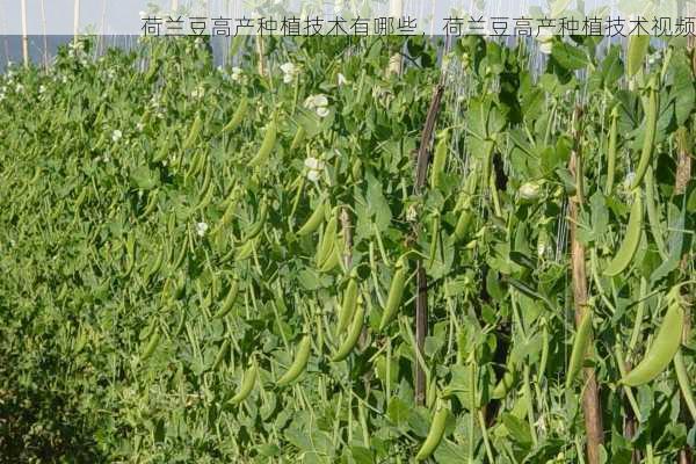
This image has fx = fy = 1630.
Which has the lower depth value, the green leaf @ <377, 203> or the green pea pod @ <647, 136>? The green pea pod, I think.
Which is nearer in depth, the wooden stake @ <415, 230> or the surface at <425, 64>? The wooden stake @ <415, 230> is the nearer one.
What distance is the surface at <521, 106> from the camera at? I'd estimate 174 cm.
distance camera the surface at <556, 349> Somewhere near 173 cm.
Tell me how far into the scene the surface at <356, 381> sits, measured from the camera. Maybe 209 cm.
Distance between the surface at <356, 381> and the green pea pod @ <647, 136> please Close to 73 cm.
